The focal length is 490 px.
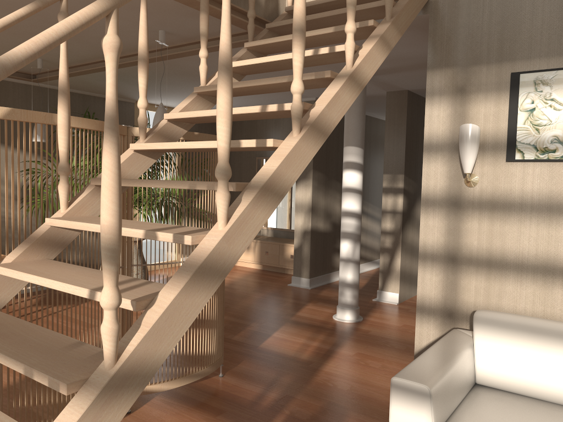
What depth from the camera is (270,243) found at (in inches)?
283

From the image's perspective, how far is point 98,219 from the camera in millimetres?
2026

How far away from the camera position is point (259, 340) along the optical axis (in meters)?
4.16

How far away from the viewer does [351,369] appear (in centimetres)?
356

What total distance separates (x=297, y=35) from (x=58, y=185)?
4.22 feet

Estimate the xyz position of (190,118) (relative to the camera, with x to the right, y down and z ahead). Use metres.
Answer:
(-0.46, -0.47, 2.46)

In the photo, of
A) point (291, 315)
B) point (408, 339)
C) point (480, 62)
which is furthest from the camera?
point (291, 315)

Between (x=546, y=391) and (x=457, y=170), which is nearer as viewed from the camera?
(x=546, y=391)

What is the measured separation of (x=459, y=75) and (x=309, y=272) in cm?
377

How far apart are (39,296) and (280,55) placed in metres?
4.30

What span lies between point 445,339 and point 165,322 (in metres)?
1.64

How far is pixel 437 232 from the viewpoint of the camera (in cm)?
298

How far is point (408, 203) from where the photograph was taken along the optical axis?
18.3 feet

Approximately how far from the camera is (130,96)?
6.37 m

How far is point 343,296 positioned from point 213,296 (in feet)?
6.45

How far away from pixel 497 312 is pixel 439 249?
2.05ft

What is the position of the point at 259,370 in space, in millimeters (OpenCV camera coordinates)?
(-160, 1145, 3507)

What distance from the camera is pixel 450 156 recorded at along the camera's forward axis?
9.58 feet

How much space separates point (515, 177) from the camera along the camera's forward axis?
272 cm

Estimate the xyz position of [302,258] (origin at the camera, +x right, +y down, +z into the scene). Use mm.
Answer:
(272, 611, 6265)

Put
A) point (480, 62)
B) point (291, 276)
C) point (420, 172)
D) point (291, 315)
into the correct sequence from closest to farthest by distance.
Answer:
1. point (480, 62)
2. point (291, 315)
3. point (420, 172)
4. point (291, 276)

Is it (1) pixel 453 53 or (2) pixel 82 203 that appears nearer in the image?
(2) pixel 82 203

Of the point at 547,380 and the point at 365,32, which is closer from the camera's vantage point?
the point at 547,380
